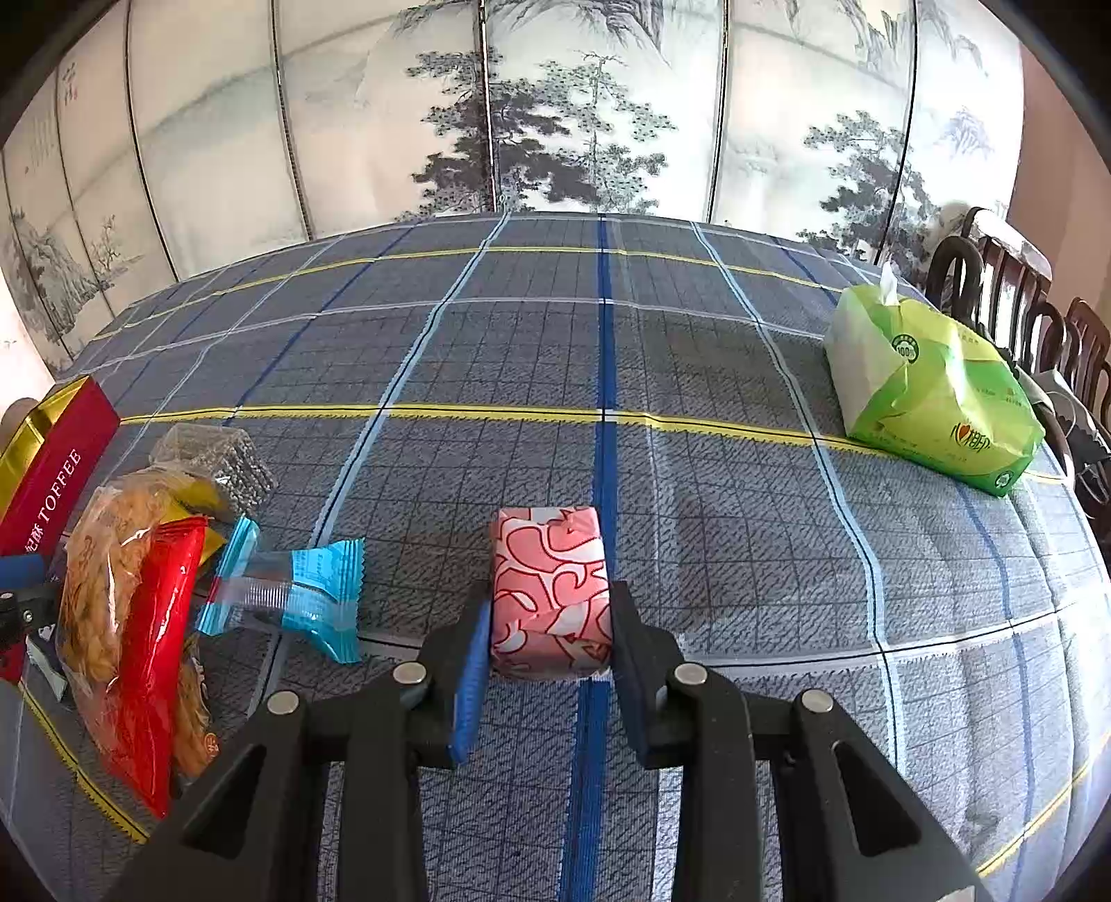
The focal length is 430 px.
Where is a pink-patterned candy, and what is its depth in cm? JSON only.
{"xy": [549, 631], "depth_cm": 10.0}
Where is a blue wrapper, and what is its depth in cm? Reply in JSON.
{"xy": [306, 590], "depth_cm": 11.0}
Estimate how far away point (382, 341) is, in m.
0.23
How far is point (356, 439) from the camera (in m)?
0.18
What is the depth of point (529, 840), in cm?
8.1
